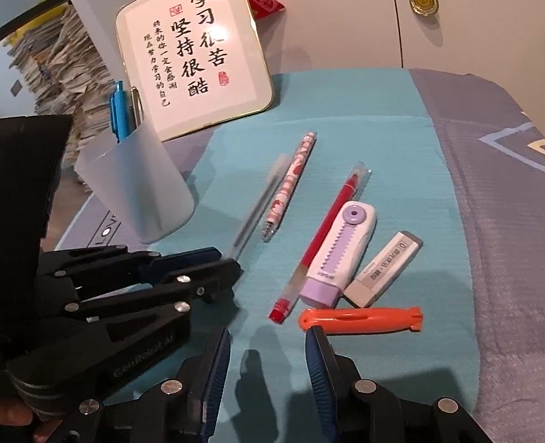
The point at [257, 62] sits 0.316m from the camera.
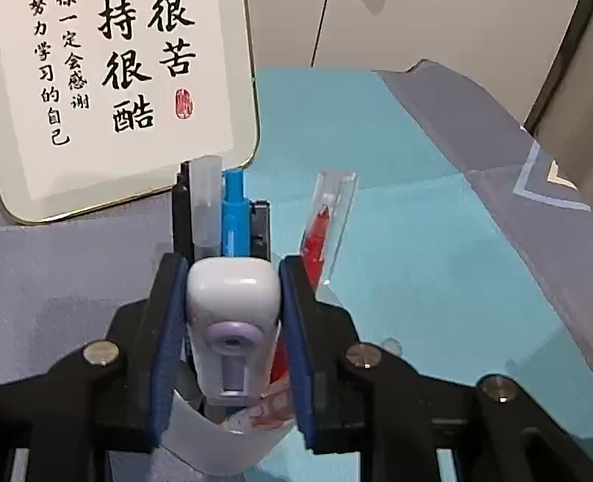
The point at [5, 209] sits 0.243m from the camera.
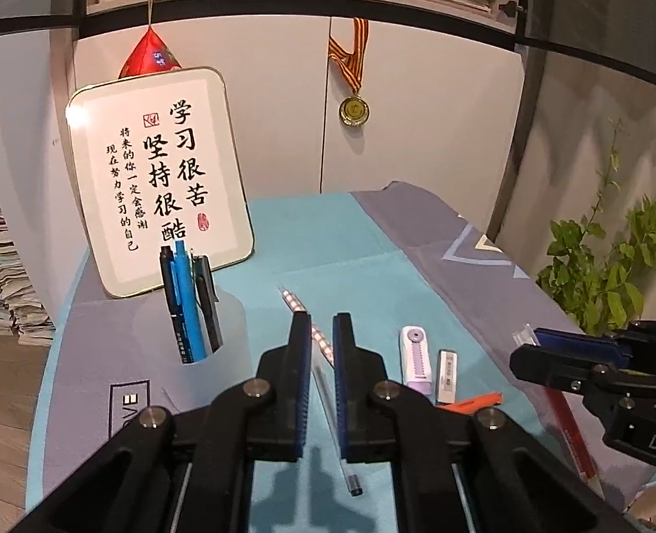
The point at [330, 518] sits 0.182m from the camera.
